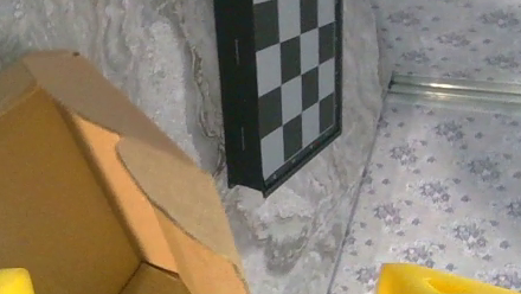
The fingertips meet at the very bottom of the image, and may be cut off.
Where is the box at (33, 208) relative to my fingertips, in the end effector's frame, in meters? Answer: left by 0.102; down by 0.105; forward by 0.163
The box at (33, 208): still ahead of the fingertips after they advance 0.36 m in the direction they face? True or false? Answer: False.
